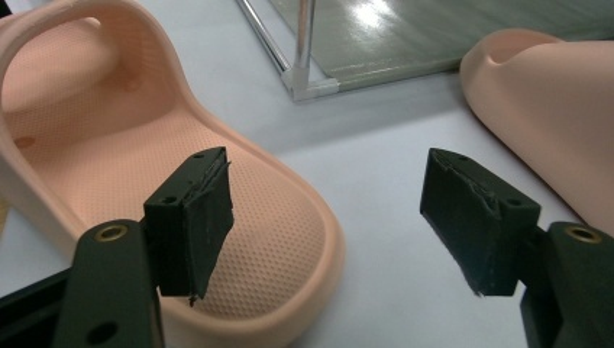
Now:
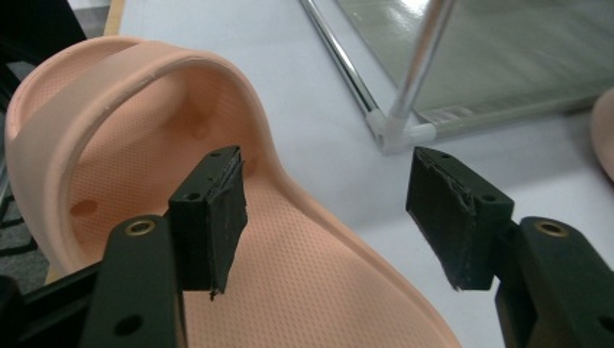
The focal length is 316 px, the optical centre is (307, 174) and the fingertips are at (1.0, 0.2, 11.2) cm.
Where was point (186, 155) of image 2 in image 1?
[120, 104]
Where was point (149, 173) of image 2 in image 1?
[85, 118]
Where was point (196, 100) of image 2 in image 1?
[126, 61]
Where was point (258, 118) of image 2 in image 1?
[174, 61]
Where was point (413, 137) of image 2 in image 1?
[319, 89]
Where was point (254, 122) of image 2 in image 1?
[170, 65]
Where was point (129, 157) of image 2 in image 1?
[65, 107]
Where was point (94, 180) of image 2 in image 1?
[32, 123]
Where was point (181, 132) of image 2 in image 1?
[114, 87]
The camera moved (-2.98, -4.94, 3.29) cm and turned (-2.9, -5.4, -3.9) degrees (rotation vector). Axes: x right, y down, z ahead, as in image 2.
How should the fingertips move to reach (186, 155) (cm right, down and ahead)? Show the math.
In image 1: (120, 104)
Lens distortion: small
Corrected for the turn = (120, 104) rotated by (2.9, 5.4, 3.9) degrees = (161, 80)
Shift in y = 80 - 155 = -75 px
Pixels from centre = 80 - 174 = -94 px
Depth = (focal length × move down - pixels from centre × move ahead) / shift = (316 × (-4.94) - (-94) × 3.29) / (-75) = (-1561.04 - (-309.26)) / (-75) = -1251.78 / (-75) = 16.7 cm
Right of the camera = (x - centre x) × depth / focal length = (186 - 307) × 16.7 / 316 = -6.4 cm
Down from the camera = (y - centre y) × depth / focal length = (155 - 174) × 16.7 / 316 = -1.0 cm
Offset = (right, down, depth) - fingertips = (-6.4, -1.0, 16.7) - (1.0, 0.2, 11.2) = (-7.4, -1.2, 5.5) cm
If I closed now, would that point be between the fingertips? no
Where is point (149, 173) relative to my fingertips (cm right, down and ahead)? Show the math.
In image 1: (85, 118)
Lens distortion: small
Corrected for the turn = (85, 118) rotated by (2.9, 5.4, 3.9) degrees = (129, 92)
Shift in y = 92 - 173 = -81 px
Pixels from centre = 92 - 174 = -82 px
Depth = (focal length × move down - pixels from centre × move ahead) / shift = (316 × (-4.94) - (-82) × 3.29) / (-81) = (-1561.04 - (-269.78)) / (-81) = -1291.26 / (-81) = 15.9 cm
Right of the camera = (x - centre x) × depth / focal length = (149 - 307) × 15.9 / 316 = -8.0 cm
Down from the camera = (y - centre y) × depth / focal length = (173 - 174) × 15.9 / 316 = -0.1 cm
Offset = (right, down, depth) - fingertips = (-8.0, -0.1, 15.9) - (1.0, 0.2, 11.2) = (-9.0, -0.3, 4.7) cm
If I closed now, would that point be between the fingertips? no
